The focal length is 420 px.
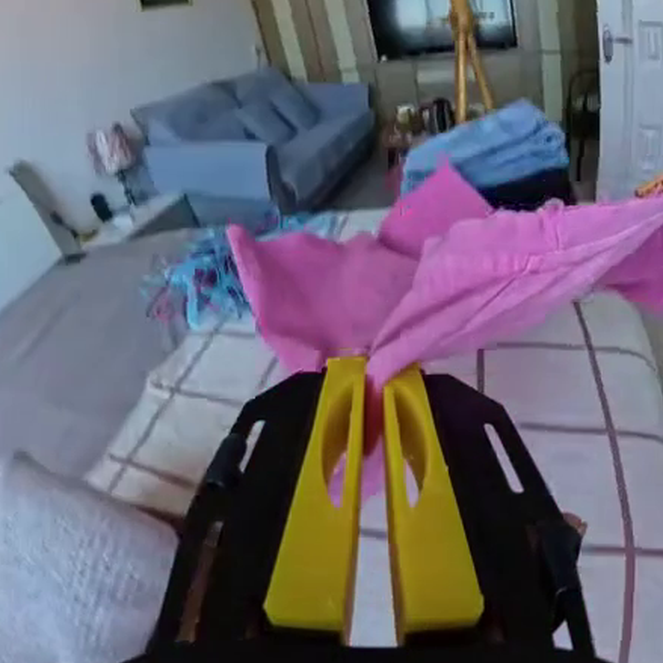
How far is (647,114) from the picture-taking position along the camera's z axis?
1997 millimetres

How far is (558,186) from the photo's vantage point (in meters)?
0.95

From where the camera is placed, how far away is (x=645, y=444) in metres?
0.56

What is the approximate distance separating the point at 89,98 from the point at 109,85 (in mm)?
217

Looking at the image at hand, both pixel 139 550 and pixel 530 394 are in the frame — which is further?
pixel 530 394

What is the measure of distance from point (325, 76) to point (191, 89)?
1.82m

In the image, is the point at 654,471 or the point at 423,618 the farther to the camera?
the point at 654,471

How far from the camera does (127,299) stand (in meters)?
1.44

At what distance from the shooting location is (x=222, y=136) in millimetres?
2961

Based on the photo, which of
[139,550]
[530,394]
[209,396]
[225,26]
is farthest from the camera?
[225,26]

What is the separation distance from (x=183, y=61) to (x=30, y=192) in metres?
1.89

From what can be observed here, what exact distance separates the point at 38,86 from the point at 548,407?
120.97 inches

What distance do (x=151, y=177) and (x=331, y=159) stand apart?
1349 millimetres

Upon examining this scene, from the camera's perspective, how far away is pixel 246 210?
2.56m

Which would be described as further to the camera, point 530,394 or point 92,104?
point 92,104

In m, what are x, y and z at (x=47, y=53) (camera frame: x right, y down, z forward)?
(-1.821, -1.794, 2.037)

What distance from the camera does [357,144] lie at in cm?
367.1

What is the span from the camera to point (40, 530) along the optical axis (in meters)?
0.38

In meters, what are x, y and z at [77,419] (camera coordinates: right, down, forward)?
(-0.654, 0.212, 0.966)

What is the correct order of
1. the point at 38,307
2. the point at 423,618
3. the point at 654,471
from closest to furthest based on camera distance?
the point at 423,618
the point at 654,471
the point at 38,307

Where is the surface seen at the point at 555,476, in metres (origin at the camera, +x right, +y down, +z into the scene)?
(0.339, 0.217, 0.563)

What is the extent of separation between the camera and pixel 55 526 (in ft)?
1.24

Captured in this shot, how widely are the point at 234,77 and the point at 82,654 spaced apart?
4226mm
